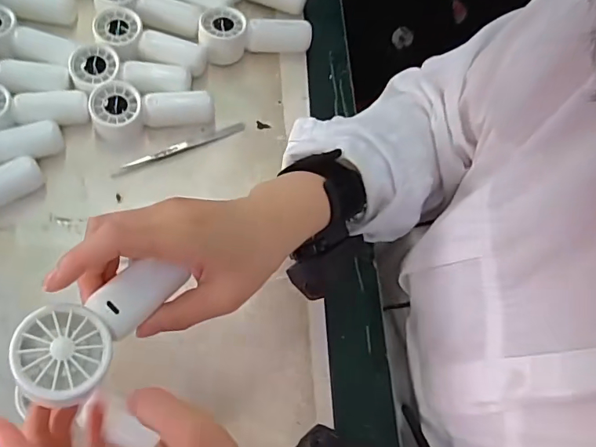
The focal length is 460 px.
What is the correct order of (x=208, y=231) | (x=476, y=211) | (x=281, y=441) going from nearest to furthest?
(x=208, y=231)
(x=476, y=211)
(x=281, y=441)

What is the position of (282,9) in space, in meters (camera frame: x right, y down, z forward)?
(-0.019, -0.227, 0.506)

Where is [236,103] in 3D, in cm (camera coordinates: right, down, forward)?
(-6.1, -11.7, 45.2)

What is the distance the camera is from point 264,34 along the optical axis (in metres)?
0.465

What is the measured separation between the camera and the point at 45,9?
1.453ft

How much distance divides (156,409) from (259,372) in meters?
0.146

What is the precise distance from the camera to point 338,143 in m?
0.335

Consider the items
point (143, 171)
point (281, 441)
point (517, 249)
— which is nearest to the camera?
point (517, 249)

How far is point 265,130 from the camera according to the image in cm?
45.0

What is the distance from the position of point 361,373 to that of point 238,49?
32.3 centimetres

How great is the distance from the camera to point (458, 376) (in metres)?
0.290

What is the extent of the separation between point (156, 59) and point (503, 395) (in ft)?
1.266

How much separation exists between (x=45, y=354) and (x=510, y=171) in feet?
0.894

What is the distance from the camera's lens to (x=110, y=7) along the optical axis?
0.435 m

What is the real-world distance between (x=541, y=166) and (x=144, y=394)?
0.243m

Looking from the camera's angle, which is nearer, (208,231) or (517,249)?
(208,231)

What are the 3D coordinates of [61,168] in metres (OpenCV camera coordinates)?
(-0.215, -0.051, 0.395)

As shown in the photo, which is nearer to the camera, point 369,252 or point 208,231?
point 208,231

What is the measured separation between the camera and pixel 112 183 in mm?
400

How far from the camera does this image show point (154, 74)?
0.422 meters

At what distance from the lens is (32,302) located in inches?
13.46

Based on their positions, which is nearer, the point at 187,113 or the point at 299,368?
the point at 299,368

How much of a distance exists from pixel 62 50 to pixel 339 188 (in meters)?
0.303
